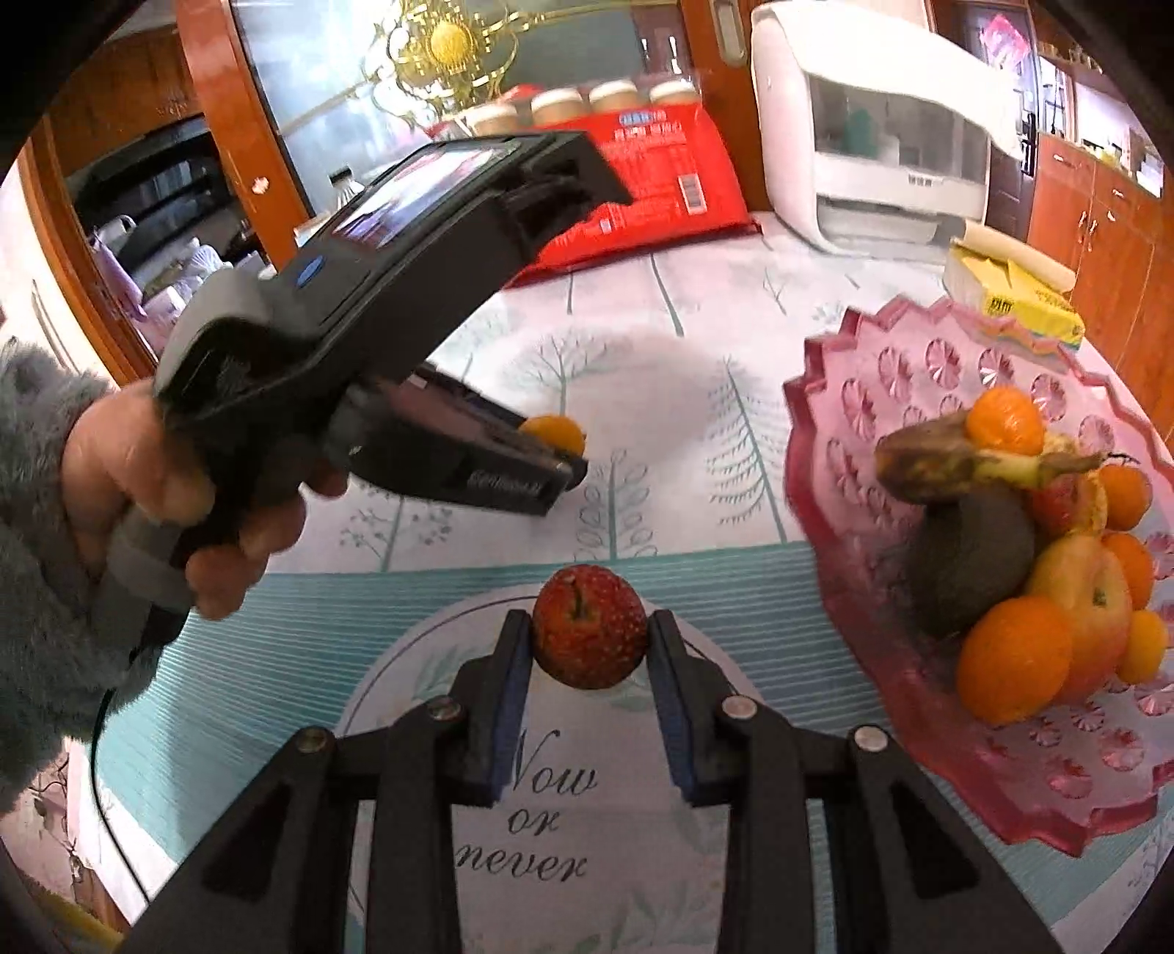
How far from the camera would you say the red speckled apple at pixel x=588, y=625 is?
10.5 cm

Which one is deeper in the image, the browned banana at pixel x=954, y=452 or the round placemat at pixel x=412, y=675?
the round placemat

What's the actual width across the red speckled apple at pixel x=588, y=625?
2.9 cm

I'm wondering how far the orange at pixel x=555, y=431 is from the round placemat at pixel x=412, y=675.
13.5 cm

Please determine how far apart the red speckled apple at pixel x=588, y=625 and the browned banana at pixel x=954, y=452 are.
11.8 cm

